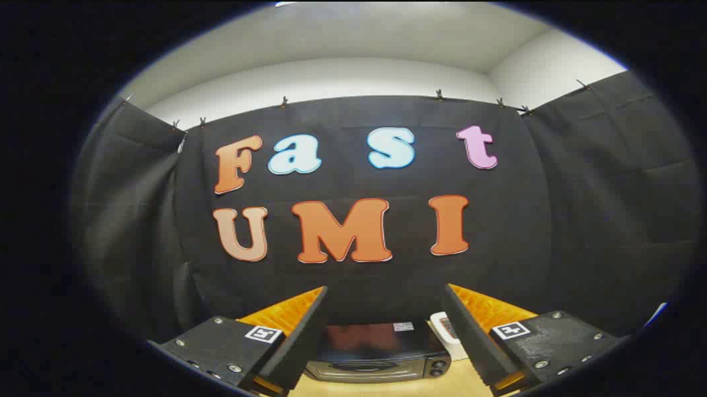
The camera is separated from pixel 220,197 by 919 millimeters.
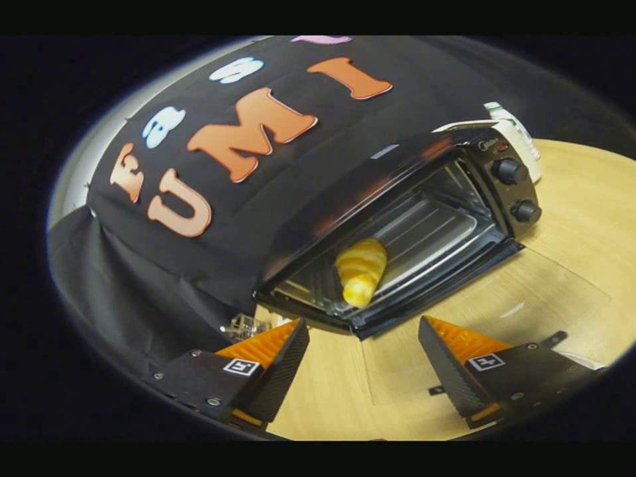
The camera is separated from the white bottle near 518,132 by 185 millimeters.
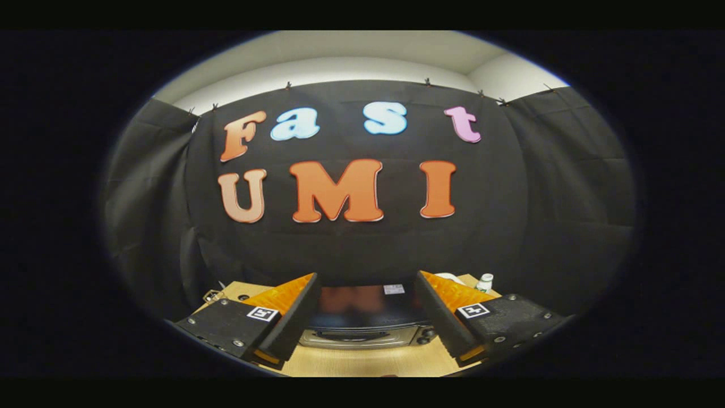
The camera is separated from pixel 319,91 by 691 millimeters.
